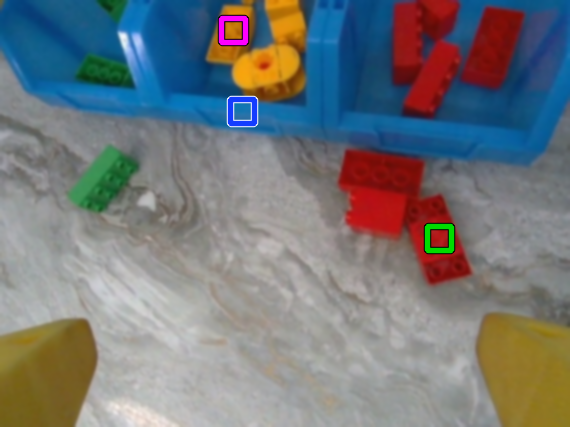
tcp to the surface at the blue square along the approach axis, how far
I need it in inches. 9.8 inches.
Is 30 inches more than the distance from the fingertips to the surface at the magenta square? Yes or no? Yes.
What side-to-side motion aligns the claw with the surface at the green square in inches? Right 4.6 inches.
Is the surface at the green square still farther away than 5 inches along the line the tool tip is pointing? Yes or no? Yes.
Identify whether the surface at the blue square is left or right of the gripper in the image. Left.
